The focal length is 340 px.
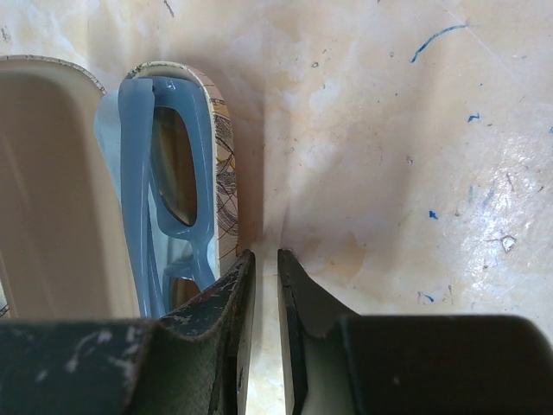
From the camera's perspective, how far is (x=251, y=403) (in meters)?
0.189

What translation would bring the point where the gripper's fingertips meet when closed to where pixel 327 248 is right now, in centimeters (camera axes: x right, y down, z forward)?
(2.5, -0.4, -0.6)

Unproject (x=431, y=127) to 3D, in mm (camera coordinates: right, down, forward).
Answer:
(53, -28, 114)

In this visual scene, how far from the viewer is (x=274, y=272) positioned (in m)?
0.157

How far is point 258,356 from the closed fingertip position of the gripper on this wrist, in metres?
0.062

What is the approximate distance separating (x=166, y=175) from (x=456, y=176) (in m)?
0.106

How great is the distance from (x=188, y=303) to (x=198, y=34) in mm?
107

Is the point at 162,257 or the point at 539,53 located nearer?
the point at 539,53

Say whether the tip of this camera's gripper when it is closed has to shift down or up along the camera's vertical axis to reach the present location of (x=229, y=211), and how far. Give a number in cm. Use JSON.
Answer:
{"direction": "up", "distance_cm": 2.0}

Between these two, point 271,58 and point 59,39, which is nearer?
point 271,58

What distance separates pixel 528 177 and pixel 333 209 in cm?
6.6

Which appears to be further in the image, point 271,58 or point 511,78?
point 271,58

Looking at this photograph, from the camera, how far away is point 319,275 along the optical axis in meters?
0.148

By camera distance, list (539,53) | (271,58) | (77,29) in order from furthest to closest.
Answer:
1. (77,29)
2. (271,58)
3. (539,53)

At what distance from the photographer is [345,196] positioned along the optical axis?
0.437 feet

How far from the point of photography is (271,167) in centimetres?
14.1

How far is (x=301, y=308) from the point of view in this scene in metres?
0.084

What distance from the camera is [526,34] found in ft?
0.321

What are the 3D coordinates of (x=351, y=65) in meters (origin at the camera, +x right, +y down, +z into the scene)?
(0.026, -0.051, 0.118)

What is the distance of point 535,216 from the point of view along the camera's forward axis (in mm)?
111

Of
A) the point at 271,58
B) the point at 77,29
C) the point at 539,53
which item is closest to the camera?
the point at 539,53

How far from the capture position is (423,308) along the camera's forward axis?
0.134 meters

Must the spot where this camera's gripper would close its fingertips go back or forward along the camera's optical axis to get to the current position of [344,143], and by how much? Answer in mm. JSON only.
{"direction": "back", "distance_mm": 22}

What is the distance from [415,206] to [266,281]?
0.075 m

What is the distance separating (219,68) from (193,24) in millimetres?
21

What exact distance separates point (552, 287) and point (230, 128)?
126 millimetres

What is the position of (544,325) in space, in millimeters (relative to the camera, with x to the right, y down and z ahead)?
(96, 41, 119)
